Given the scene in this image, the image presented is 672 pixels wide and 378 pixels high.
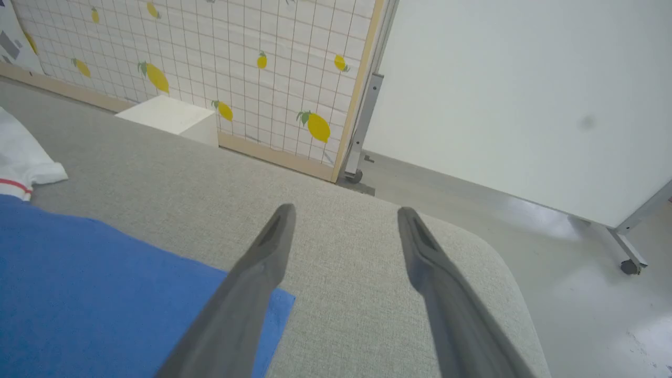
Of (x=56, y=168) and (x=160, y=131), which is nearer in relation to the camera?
(x=56, y=168)

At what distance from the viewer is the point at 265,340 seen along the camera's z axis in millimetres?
205

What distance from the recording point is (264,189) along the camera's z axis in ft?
1.152

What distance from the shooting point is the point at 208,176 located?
34.6cm

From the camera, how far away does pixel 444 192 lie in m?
1.130

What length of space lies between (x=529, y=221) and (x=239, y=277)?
4.410 ft

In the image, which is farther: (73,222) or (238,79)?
(238,79)

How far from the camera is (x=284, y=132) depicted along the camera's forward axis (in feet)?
2.983

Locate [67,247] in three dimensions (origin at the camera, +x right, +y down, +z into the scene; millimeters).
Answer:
(-241, 53, 224)

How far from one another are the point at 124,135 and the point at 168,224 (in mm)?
211

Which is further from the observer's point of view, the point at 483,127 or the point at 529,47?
the point at 483,127

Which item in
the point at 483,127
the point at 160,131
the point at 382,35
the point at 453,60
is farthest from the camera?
the point at 483,127

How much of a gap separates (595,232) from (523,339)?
4.169 feet

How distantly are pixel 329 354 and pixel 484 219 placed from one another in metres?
1.036

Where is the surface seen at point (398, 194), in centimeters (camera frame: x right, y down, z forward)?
(25.3, 2.6, 105.1)

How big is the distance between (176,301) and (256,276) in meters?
0.187

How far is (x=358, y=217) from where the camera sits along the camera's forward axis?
0.351m

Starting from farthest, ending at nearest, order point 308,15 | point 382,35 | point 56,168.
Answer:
1. point 382,35
2. point 308,15
3. point 56,168

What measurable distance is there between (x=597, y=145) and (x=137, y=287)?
1264mm

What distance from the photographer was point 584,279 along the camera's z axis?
2.924 feet

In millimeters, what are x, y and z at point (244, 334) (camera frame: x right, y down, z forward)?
(-23, 38, 67)

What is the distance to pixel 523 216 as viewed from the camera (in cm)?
112.0

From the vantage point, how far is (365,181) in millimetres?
1068
